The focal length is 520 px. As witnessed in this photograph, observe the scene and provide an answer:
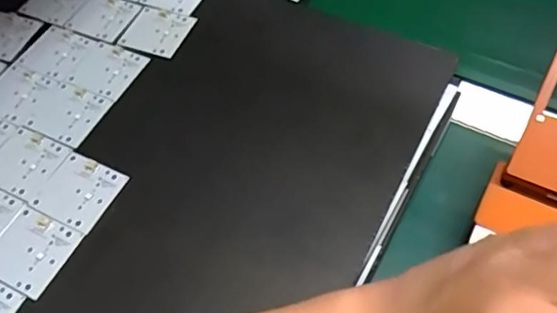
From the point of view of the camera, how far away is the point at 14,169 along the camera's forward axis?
334 millimetres

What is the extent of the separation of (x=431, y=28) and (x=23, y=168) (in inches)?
22.77

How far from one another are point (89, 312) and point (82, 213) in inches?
2.55

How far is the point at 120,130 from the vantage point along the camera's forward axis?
1.169ft

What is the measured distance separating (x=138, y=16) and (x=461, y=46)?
508mm

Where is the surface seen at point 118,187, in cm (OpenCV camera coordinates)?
(-9.9, 1.9, 32.3)

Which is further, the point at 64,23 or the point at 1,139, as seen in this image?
the point at 64,23

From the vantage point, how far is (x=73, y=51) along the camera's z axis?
0.387m

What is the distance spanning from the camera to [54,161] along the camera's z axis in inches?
13.28

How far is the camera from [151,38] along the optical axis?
0.388 m

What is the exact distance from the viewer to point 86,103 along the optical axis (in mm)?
361

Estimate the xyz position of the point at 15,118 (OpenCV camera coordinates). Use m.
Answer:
(-0.180, -0.026, 0.355)

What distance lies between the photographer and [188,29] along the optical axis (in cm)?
39.7

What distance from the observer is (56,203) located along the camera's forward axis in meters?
0.319

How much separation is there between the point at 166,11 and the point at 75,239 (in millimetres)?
192

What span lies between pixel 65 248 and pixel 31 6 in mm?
217

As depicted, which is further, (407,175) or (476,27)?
(476,27)

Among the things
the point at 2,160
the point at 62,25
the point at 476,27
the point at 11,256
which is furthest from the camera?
the point at 476,27

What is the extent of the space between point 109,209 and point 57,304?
6.2cm

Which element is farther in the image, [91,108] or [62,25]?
[62,25]

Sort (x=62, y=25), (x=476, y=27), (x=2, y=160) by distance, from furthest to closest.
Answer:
1. (x=476, y=27)
2. (x=62, y=25)
3. (x=2, y=160)

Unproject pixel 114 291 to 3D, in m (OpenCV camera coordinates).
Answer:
(-0.106, 0.088, 0.337)

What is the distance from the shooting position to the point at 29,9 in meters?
0.413
